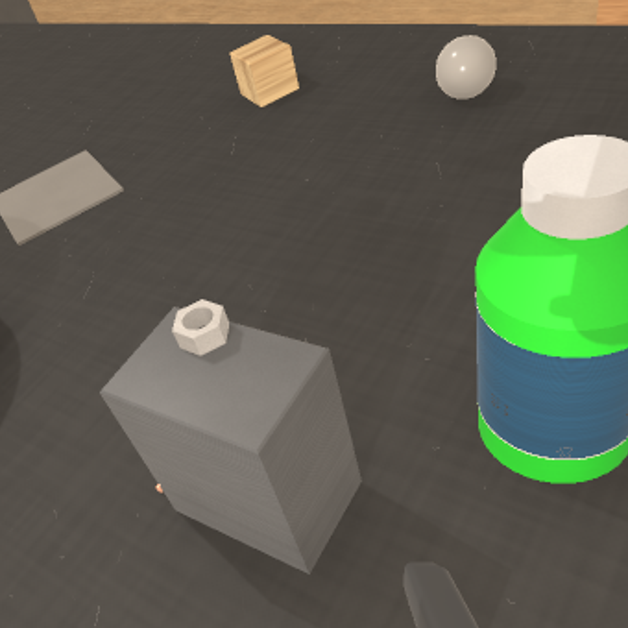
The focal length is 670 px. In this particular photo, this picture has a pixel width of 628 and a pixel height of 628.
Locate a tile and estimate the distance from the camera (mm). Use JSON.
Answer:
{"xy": [54, 196], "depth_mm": 475}

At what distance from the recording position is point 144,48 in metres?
0.65

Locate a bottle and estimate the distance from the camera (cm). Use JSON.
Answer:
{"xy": [571, 313], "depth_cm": 19.4}

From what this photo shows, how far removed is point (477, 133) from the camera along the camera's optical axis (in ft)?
1.40

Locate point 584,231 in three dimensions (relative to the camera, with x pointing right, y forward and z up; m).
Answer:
(0.071, 0.187, 0.021)

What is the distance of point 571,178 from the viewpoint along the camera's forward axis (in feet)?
0.61

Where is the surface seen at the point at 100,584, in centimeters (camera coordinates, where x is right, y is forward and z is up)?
(-8.3, 24.8, -10.5)

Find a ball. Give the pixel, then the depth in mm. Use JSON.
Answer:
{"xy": [466, 67], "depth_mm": 433}

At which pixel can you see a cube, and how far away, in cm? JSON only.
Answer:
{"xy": [265, 71], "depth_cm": 49.7}

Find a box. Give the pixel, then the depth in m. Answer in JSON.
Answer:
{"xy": [242, 436], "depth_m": 0.189}

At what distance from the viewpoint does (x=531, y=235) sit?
19.8 cm

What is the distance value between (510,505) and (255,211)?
240 mm

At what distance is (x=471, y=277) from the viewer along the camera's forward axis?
13.17 inches

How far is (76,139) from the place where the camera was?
54.0 cm

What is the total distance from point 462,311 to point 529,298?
121mm

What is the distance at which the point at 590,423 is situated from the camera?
22.3cm

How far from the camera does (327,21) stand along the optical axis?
2.41 m

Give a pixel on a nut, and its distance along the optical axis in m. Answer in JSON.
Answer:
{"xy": [198, 318], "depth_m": 0.224}
